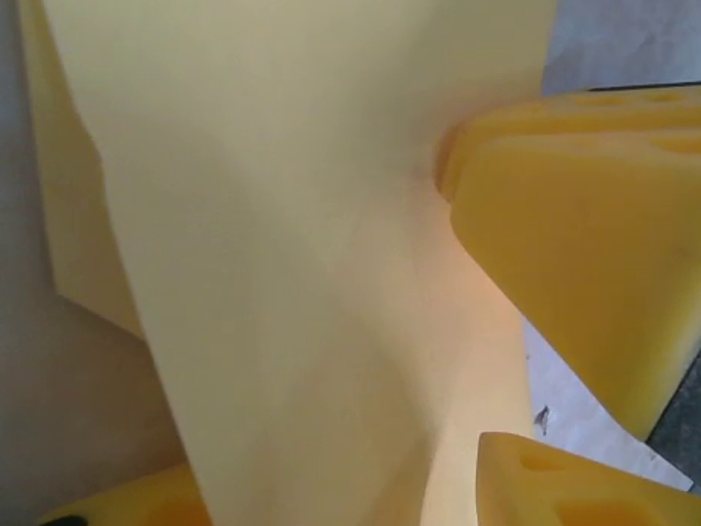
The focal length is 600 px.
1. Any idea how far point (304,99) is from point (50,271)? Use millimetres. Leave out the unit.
37
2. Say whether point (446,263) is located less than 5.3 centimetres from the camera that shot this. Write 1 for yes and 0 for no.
0
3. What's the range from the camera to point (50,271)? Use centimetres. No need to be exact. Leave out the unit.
7
